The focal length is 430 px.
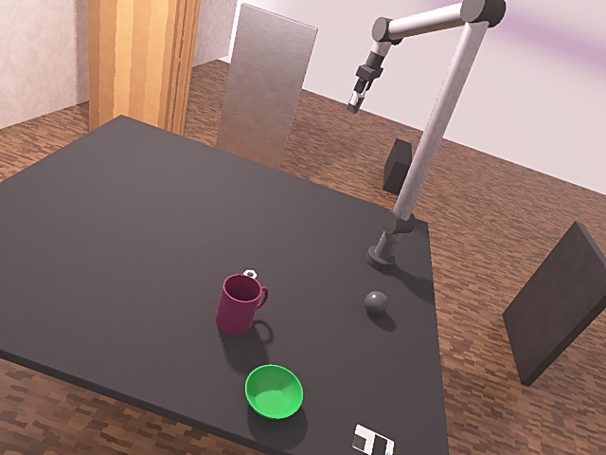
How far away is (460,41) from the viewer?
1.09 metres

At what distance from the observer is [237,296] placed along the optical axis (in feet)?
3.59

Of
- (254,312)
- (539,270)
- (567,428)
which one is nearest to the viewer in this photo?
(254,312)

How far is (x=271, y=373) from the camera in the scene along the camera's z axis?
0.96 m

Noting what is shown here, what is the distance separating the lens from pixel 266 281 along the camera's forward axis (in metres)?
1.23

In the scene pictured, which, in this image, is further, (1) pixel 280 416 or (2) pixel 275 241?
(2) pixel 275 241

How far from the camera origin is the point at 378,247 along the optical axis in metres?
1.41

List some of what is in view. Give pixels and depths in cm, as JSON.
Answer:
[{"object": "card", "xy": [371, 442], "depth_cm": 92.1}, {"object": "mug", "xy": [236, 311], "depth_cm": 100.1}, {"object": "bowl", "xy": [274, 391], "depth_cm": 94.9}, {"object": "ball", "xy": [376, 302], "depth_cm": 120.1}]

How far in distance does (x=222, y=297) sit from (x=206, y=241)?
0.33 m

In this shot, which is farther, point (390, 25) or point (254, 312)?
point (390, 25)

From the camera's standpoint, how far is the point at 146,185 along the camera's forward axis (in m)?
1.44

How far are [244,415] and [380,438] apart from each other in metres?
0.30

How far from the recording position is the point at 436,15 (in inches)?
45.71

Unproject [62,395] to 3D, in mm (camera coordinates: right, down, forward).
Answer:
(-879, 613, 1576)

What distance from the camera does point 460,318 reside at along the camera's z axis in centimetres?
256.9

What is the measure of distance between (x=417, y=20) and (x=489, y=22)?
0.23 metres

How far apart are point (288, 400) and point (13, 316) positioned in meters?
0.62

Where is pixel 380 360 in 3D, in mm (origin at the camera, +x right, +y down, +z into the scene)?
(198, 342, 1110)
